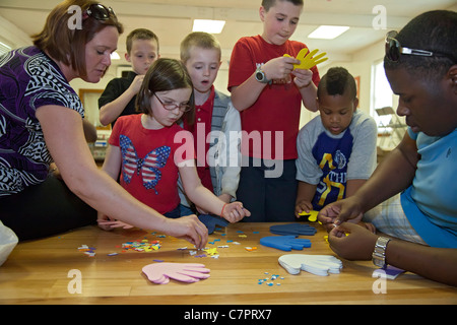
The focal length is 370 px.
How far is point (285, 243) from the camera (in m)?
1.297
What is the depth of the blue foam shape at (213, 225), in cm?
149.9
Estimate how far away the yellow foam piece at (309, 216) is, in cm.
161.9
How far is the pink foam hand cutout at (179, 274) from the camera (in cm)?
100.9
